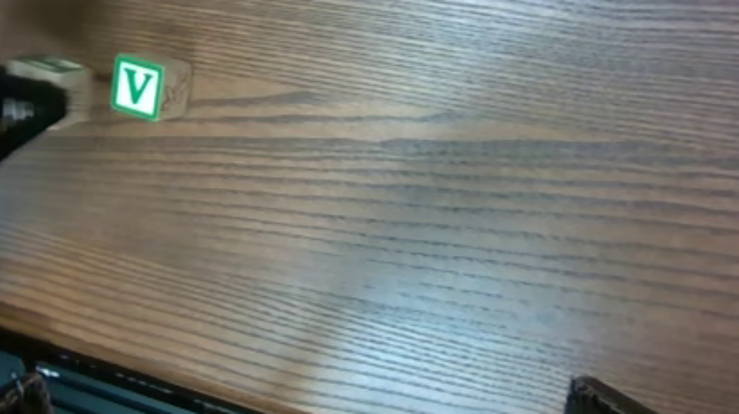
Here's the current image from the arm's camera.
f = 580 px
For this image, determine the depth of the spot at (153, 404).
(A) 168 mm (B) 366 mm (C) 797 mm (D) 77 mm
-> (B)
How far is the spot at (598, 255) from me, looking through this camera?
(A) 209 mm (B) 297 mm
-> (B)
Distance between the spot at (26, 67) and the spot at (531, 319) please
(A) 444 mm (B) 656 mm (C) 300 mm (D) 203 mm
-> (C)
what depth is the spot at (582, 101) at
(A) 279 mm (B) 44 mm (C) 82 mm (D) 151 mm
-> (A)
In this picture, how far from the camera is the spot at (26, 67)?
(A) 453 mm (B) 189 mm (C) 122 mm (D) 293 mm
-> (D)
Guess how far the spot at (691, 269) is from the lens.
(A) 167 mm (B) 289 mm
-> (B)
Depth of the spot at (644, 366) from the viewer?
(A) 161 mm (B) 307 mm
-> (B)
